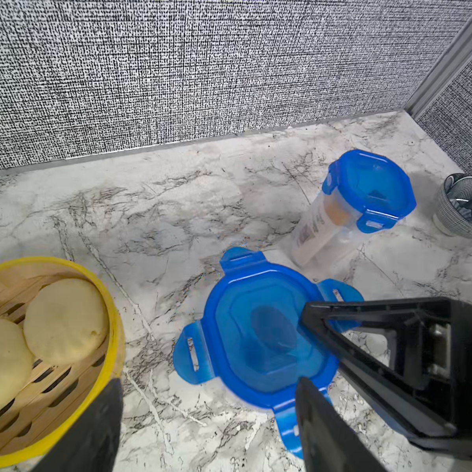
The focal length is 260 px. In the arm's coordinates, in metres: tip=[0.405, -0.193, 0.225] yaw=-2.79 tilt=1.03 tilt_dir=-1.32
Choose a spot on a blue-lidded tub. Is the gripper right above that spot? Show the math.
Blue-lidded tub: pixel (249, 345)
Going straight down, the gripper lands at: (171, 404)
Error right in the picture ~ 0.037 m
Error up in the picture ~ 0.026 m
Picture right, in the arm's axes = (cos(yaw), sin(yaw)) = (cos(-2.79), sin(-2.79)) = (-0.939, -0.344)
Picture up, in the arm's axes = (-sin(yaw), cos(yaw)) = (0.344, -0.939)
Move = error right * picture right + error up * picture up = 0.037 * (-0.939, -0.344) + 0.026 * (0.344, -0.939) = (-0.026, -0.037) m
New position = tip + move = (0.405, -0.193) + (-0.026, -0.037) = (0.379, -0.230) m
Length of the move = sqrt((-0.026)**2 + (-0.037)**2) = 0.045 m
Lined up (within 0.02 m)? 0.045 >= 0.02, so no
